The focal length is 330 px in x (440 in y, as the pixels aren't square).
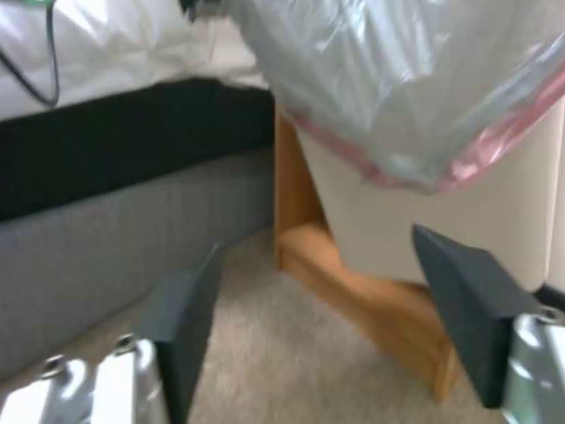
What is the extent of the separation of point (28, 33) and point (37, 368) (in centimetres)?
40.6

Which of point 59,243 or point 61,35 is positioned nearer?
point 61,35

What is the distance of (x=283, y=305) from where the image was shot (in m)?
0.66

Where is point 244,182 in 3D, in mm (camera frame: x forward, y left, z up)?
(769, 89, 50)

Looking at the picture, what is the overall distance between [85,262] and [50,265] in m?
0.05

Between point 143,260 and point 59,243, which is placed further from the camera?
point 143,260

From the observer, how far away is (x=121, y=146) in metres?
0.54

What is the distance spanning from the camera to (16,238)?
1.600 ft

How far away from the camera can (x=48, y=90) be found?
0.43m

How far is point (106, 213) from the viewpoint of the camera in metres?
0.57

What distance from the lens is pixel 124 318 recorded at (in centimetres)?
63.5

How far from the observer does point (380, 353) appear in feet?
1.86

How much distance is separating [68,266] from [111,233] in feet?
0.24

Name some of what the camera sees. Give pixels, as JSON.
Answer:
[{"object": "bag", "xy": [404, 62]}, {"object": "beige trash can", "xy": [445, 232]}]

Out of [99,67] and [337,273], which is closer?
[99,67]

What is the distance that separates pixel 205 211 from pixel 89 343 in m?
0.28

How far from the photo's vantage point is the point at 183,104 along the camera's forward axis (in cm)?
58.7

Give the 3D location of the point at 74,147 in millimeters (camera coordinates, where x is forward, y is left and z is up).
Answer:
(492, 303, 70)
